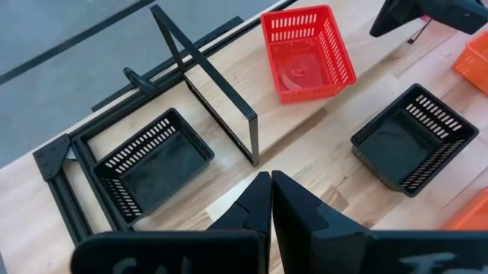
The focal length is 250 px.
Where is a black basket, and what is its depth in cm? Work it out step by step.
Pixel: (407, 144)
Opposite edges: (375, 174), (446, 105)
Size in the image = √((446 - 375)² + (174 - 105)²) = 99 px
Physical size ≈ 15.7 cm
Depth = focal length · physical size / size in the image = 250 · 15.7 / 99 = 39.6 cm
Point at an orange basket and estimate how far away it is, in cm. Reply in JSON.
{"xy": [471, 63], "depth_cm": 42.6}
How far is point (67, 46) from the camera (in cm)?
164.1
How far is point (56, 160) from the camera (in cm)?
40.6
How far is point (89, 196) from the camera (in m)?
0.402
